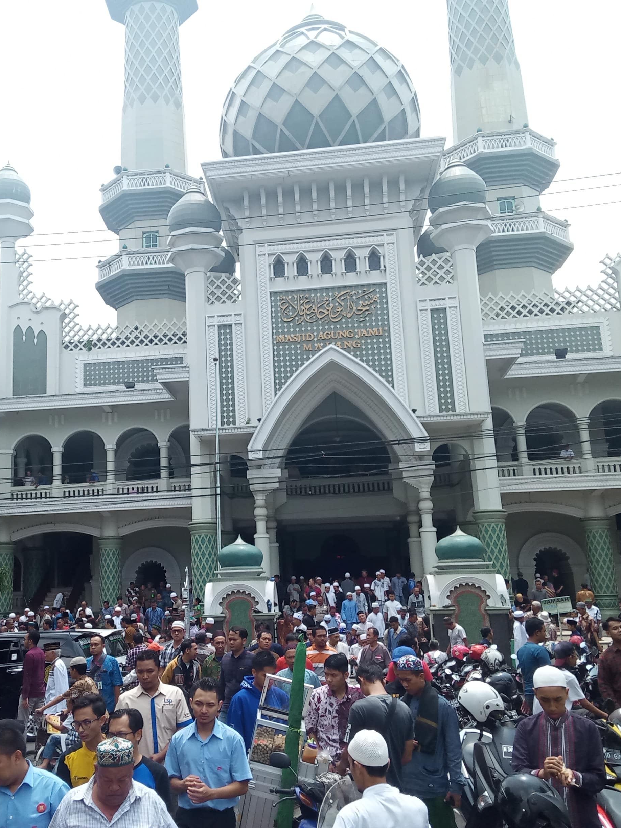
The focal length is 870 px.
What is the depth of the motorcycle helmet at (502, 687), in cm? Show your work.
Edges: (492, 674), (513, 698)
True size ≈ 22.7 cm
Size in the image = sqrt((513 - 492)^2 + (698 - 674)^2) = 32 px
Distance from the camera = focal length * true size / size in the image = 870 * 22.7 / 32 = 617.2 cm
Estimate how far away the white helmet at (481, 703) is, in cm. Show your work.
Edges: (468, 681), (499, 716)
True size ≈ 27.1 cm
Size in the image = sqrt((499 - 468)^2 + (716 - 681)^2) = 47 px
Distance from the camera = focal length * true size / size in the image = 870 * 27.1 / 47 = 501.6 cm
